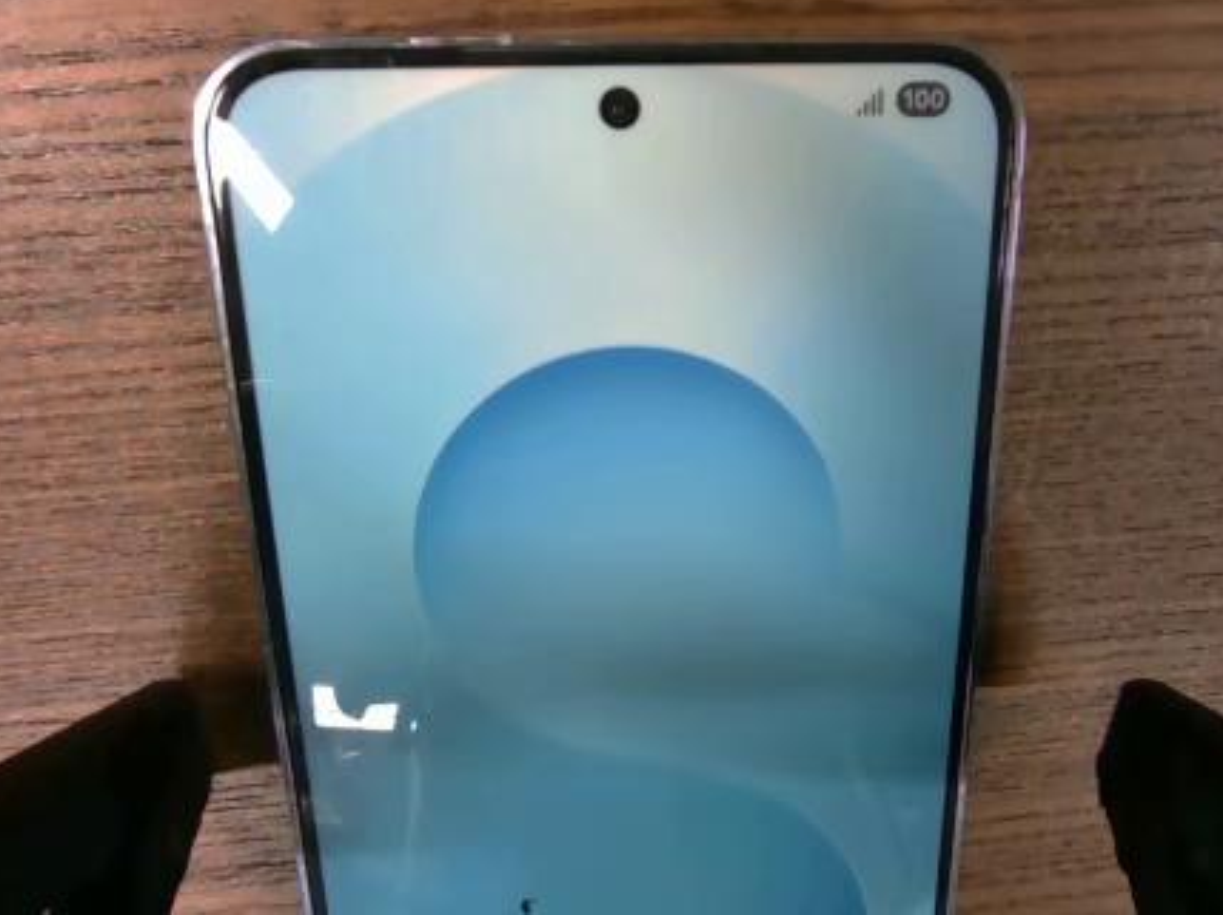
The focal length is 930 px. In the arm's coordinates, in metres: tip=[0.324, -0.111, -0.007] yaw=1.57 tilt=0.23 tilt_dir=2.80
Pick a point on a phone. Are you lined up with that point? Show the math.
Phone: at (614, 269)
Where the gripper would land: (654, 730)
Offset right in the image ~ -0.004 m
Offset up in the image ~ 0.047 m
Image right, in the arm's axes = (cos(yaw), sin(yaw)) = (cos(1.57), sin(1.57)) = (0.001, 1.000)
Image up, in the arm's axes = (-sin(yaw), cos(yaw)) = (-1.000, 0.001)
Move = offset right * image right + offset up * image up = -0.004 * (0.001, 1.000) + 0.047 * (-1.000, 0.001) = (-0.047, -0.004) m
Goal = tip + move = (0.324, -0.111) + (-0.047, -0.004) = (0.277, -0.115) m
Length of the move = sqrt((-0.047)**2 + (-0.004)**2) = 0.047 m
Lined up (within 0.02 m)? 0.047 >= 0.02, so no
